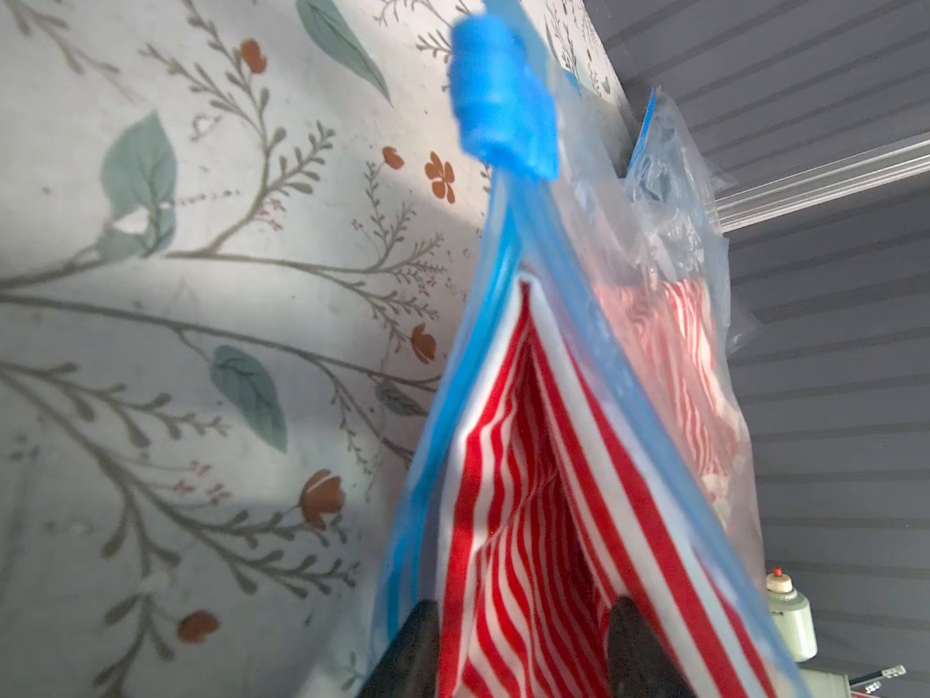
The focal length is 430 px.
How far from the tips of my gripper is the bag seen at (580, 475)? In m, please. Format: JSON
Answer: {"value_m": 0.034}
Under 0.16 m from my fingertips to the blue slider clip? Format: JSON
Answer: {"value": true}
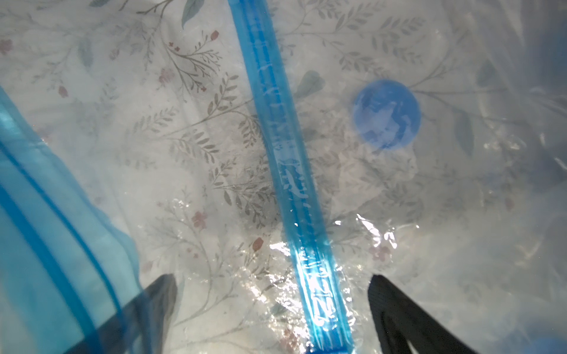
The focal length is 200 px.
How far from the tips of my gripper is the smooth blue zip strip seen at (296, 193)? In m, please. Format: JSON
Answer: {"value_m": 0.073}
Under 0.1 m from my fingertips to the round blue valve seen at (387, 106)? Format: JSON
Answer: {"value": false}
